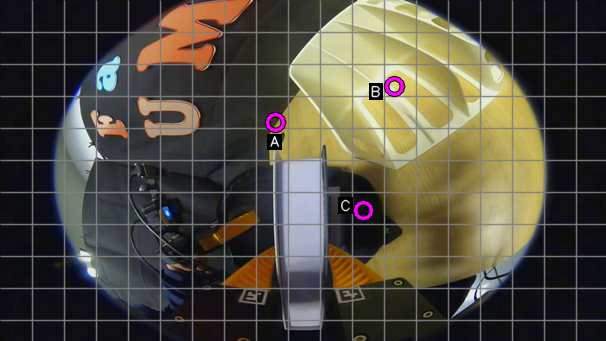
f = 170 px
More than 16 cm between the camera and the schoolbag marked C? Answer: Yes.
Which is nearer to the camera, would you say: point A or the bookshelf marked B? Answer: The bookshelf marked B.
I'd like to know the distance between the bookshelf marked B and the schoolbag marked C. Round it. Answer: 28 cm.
